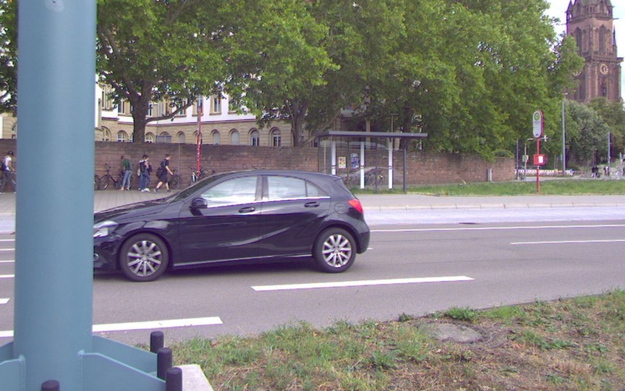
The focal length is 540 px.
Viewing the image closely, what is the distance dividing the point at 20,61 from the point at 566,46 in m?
52.5

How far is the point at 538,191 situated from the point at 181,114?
1921 inches

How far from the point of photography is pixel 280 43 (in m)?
21.3

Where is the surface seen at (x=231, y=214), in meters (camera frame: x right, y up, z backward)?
(-1.11, -0.24, -7.33)

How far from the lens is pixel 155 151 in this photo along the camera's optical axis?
84.4 feet

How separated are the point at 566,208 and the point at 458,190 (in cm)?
468

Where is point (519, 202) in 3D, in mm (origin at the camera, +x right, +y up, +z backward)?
(7577, -188, -21386)

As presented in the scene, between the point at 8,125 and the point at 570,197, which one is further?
the point at 570,197

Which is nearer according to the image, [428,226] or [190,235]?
[190,235]

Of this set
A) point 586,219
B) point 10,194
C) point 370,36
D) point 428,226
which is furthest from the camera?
point 370,36

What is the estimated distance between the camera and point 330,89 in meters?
35.6

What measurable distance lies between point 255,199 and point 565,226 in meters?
9.73

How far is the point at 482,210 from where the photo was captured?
18.8 m

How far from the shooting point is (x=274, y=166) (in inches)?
1211

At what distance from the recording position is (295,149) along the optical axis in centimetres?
3180

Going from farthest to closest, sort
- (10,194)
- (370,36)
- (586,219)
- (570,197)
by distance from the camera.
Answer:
1. (370,36)
2. (570,197)
3. (586,219)
4. (10,194)

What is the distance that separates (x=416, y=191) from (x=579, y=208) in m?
6.04

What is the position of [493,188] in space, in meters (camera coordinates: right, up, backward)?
(7.78, 0.36, -24.95)

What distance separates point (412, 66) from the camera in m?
30.8

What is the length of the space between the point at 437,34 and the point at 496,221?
1874cm

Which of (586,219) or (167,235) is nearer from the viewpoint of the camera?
(167,235)

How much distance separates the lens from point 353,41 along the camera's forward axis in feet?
83.9

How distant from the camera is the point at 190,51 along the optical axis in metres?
21.3
